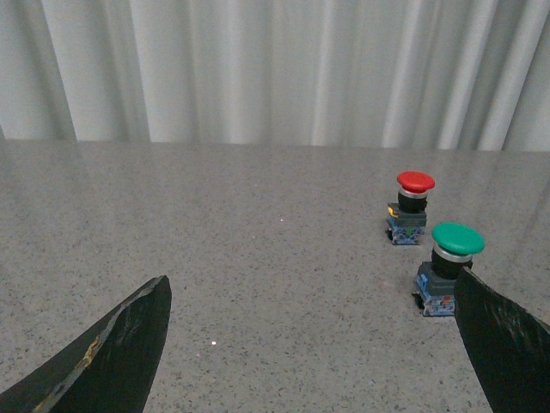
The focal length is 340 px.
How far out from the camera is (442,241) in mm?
262

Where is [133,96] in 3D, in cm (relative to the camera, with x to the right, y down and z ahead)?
(-28.0, -22.8, 67.8)

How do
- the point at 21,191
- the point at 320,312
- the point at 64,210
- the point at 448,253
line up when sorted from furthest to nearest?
the point at 21,191 → the point at 64,210 → the point at 320,312 → the point at 448,253

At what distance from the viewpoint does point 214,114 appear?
684 mm

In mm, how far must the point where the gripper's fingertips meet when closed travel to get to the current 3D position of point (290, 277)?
234

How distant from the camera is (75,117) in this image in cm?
67.2

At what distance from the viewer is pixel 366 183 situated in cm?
52.3

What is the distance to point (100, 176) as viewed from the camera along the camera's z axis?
54.4cm

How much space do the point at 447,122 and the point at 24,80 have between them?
0.822 metres

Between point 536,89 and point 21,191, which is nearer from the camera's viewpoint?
point 21,191

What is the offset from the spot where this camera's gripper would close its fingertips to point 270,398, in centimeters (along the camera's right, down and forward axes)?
(-1.2, 10.2, 12.4)

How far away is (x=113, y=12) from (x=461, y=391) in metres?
0.736

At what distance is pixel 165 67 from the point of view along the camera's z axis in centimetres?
63.4

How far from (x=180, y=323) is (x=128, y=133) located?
559 mm

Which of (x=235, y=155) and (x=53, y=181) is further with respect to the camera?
(x=235, y=155)

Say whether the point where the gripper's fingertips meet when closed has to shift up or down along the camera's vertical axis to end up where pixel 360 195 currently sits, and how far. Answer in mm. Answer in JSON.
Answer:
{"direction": "up", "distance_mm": 44}

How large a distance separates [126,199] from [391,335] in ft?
1.246

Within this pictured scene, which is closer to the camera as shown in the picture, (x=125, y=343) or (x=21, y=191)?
(x=125, y=343)

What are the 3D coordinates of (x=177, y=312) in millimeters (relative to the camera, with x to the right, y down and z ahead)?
(-83, 86, 291)

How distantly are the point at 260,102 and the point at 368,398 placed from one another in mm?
558

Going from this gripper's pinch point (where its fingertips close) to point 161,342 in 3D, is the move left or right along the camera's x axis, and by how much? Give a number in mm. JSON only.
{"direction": "left", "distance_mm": 40}

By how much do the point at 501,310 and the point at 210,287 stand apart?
26.7 cm

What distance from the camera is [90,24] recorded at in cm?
61.2

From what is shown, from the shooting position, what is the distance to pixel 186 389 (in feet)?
0.757

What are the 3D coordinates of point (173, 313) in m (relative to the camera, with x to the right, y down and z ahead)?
(-0.086, 0.086, 0.290)

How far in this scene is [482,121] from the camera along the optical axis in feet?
2.223

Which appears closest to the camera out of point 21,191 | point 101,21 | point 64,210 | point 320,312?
point 320,312
